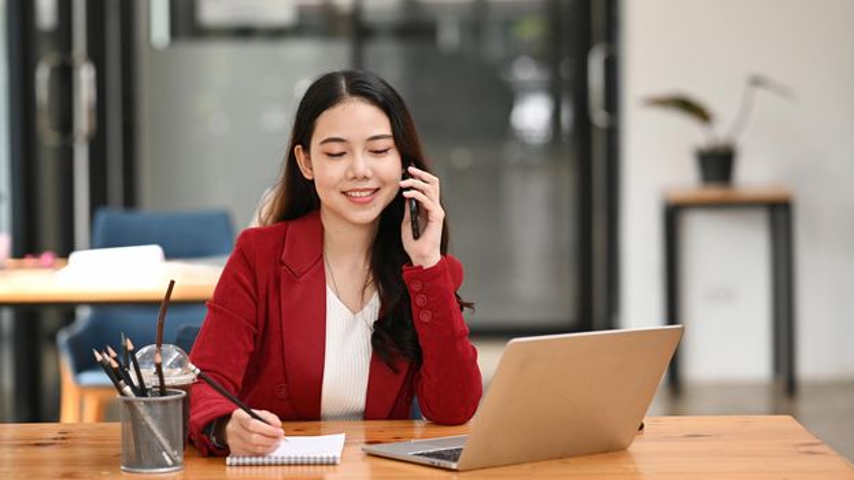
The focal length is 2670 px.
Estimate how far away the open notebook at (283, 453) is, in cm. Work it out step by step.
Edges: (226, 458), (341, 456)
True size across the line of sight: about 15.2 cm
Apparent size = sqrt((341 - 226)^2 + (458 - 456)^2) = 115 px
Distance = focal length * true size / apparent size = 2670 * 15.2 / 115 = 352.9 cm
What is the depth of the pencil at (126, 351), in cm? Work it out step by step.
Edges: (123, 332), (128, 370)
True size across the line of sight: about 5.1 cm
Apparent size = sqrt((128 - 123)^2 + (370 - 332)^2) = 38 px
Distance = focal length * true size / apparent size = 2670 * 5.1 / 38 = 358.3 cm
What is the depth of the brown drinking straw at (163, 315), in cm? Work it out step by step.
Edges: (172, 279), (157, 350)
True size across the line of sight: about 9.7 cm
Apparent size = sqrt((172 - 157)^2 + (350 - 279)^2) = 73 px
Distance = focal length * true size / apparent size = 2670 * 9.7 / 73 = 354.8 cm
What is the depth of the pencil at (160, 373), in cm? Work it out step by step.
Edges: (157, 345), (163, 395)
True size across the line of sight: about 6.7 cm
Apparent size = sqrt((163 - 157)^2 + (395 - 345)^2) = 50 px
Distance = focal length * true size / apparent size = 2670 * 6.7 / 50 = 357.8 cm
